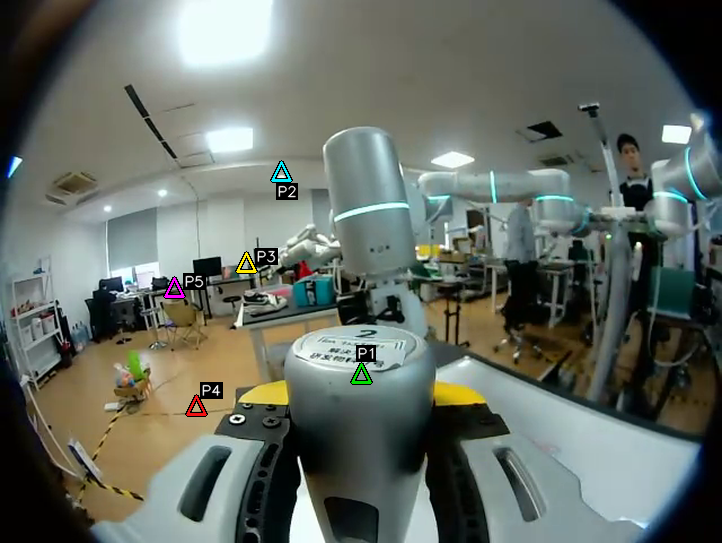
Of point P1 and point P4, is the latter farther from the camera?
Yes.

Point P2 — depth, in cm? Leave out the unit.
360

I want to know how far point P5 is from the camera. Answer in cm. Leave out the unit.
342

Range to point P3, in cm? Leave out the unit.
440

